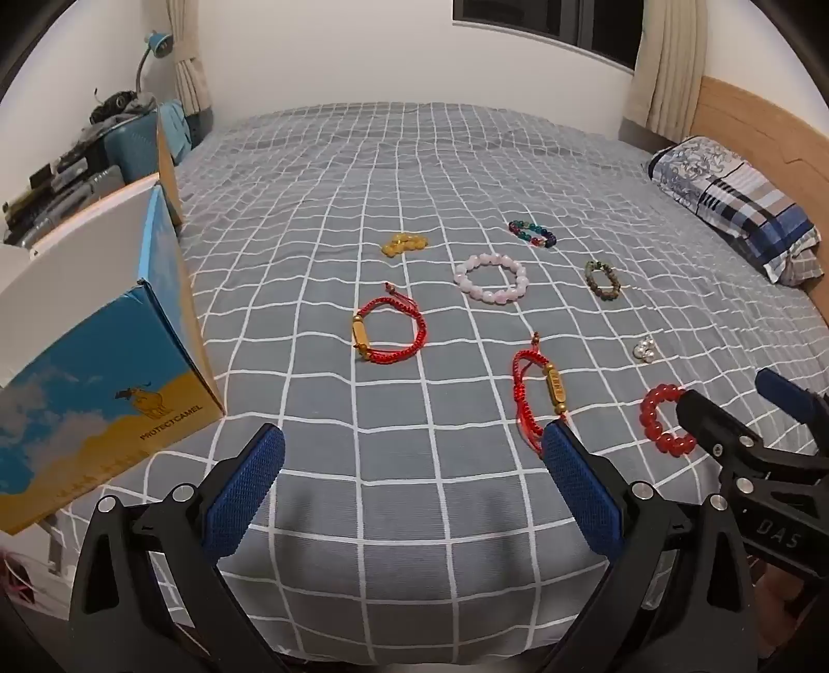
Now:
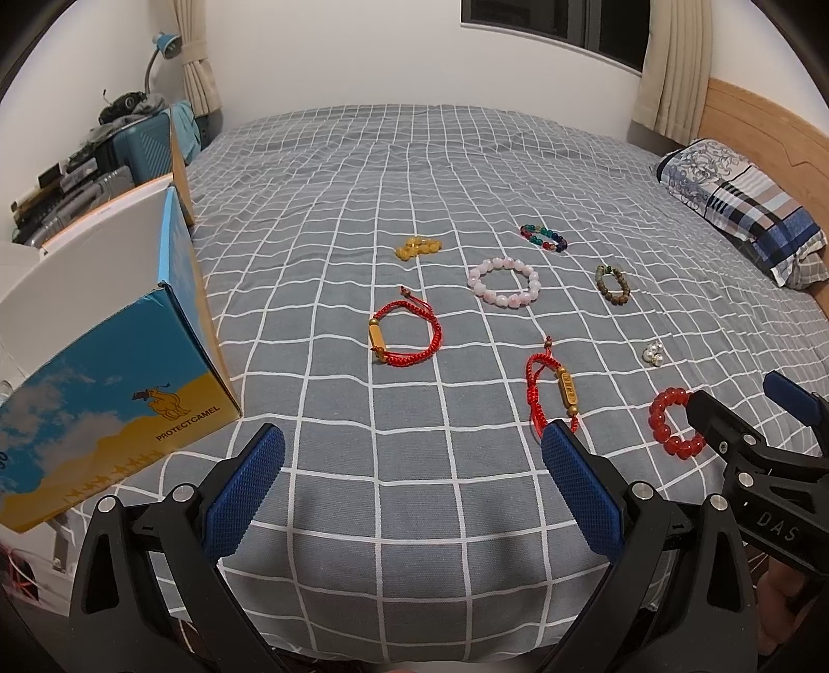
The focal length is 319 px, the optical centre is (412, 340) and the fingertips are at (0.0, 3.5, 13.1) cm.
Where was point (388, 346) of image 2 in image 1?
[372, 343]
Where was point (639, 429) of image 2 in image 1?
[629, 427]
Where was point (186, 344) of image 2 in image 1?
[167, 342]
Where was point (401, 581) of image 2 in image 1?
[385, 582]
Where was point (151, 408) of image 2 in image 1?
[134, 407]
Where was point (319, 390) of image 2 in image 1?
[301, 388]
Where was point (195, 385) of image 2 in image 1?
[176, 384]
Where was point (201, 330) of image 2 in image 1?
[183, 328]
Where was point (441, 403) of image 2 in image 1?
[424, 400]
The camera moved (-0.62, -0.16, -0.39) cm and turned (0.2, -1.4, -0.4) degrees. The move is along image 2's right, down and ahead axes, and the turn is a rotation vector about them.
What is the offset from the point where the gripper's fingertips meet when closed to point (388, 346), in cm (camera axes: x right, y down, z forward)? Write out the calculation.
Same point in image 1: (372, 343)
Lens distortion: small
Corrected for the turn = (372, 343) rotated by (-0.2, 1.4, 0.4) degrees = (380, 344)
Parallax in x = 380 − 388 = -8 px, too small to triangulate
Depth by eye ≈ 25.1 cm
Right of the camera = (x − centre x) × depth / focal length = (388 − 412) × 25.1 / 319 = -1.9 cm
Down from the camera = (y − centre y) × depth / focal length = (346 − 340) × 25.1 / 319 = 0.5 cm
Offset = (right, down, depth) − fingertips = (-1.9, 0.5, 25.1) − (0.0, 3.5, 13.1) = (-1.9, -3.0, 12.0) cm
Between the fingers? no
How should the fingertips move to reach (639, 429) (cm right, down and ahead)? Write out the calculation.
Same point in image 1: (629, 427)
Lens distortion: too large to triangulate
Depth by eye ≈ 19.1 cm
Right of the camera ≈ 17.3 cm
Down from the camera ≈ 6.8 cm
Offset = (right, down, depth) − fingertips = (17.3, 6.8, 19.1) − (0.0, 3.5, 13.1) = (17.3, 3.3, 6.0) cm
Between the fingers? no
